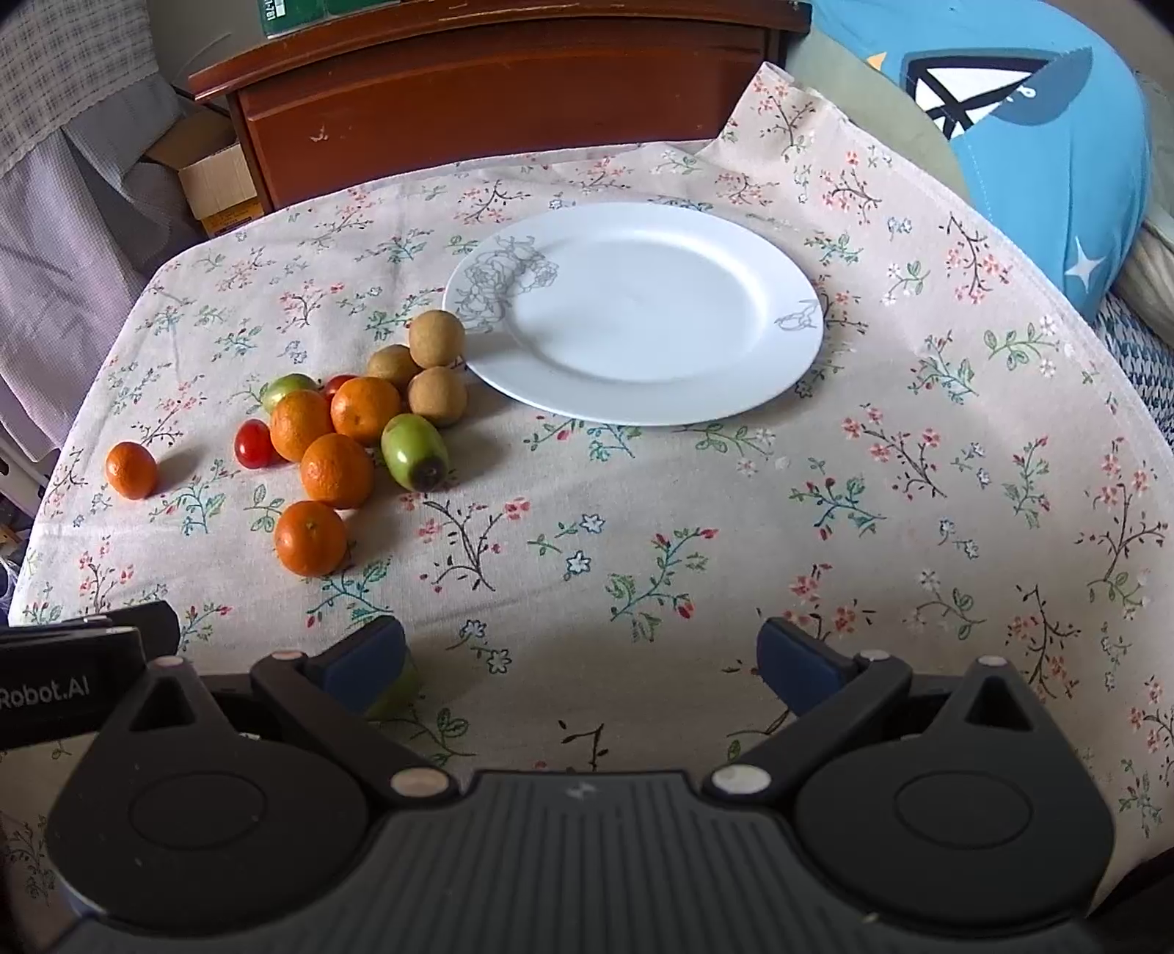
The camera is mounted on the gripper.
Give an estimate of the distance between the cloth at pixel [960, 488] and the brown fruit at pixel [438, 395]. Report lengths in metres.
0.249 m
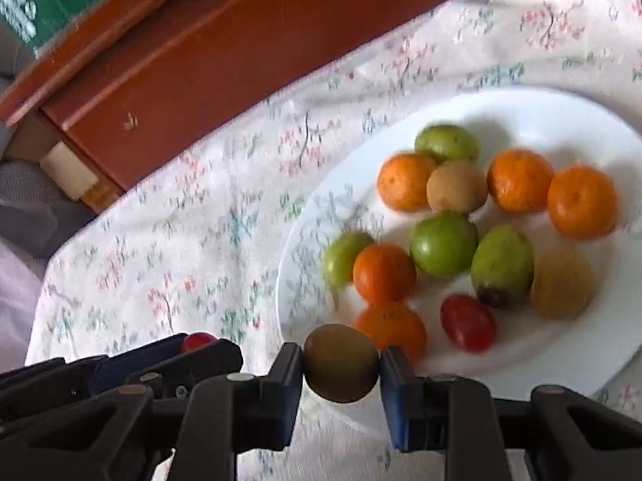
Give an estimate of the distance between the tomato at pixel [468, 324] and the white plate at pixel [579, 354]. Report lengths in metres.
0.048 m
